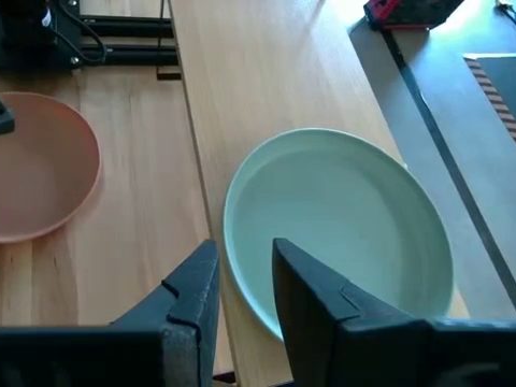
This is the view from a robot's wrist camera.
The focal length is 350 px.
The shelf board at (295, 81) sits 343 millimeters from the camera.
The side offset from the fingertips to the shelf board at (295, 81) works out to 67 millimeters to the right.
